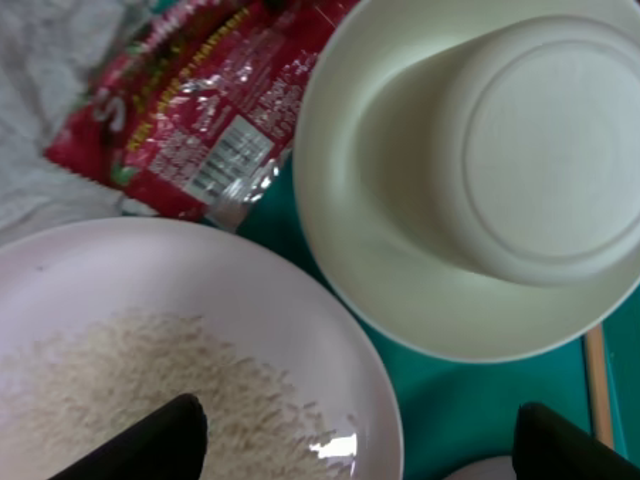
Q1. Should an alarm that triggers when the rice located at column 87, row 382 is right of the gripper in the camera view stay silent?
A1. yes

Q2. After mirroring the image top-to-bottom, is the rice on the left or right side?
A2. left

Q3. Where, left or right, would the teal tray located at column 460, row 398 be in a top-bottom flipped copy of the picture?
A3. right

